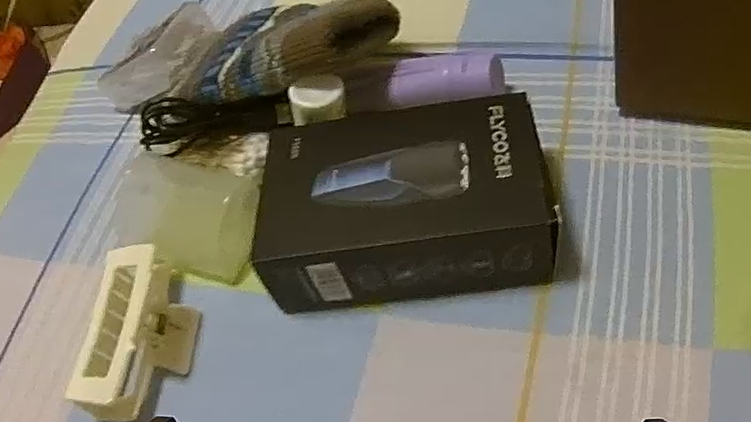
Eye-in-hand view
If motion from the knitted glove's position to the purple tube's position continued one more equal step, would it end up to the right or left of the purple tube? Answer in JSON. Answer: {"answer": "right"}
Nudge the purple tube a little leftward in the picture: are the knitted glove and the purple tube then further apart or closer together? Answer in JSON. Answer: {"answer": "closer together"}
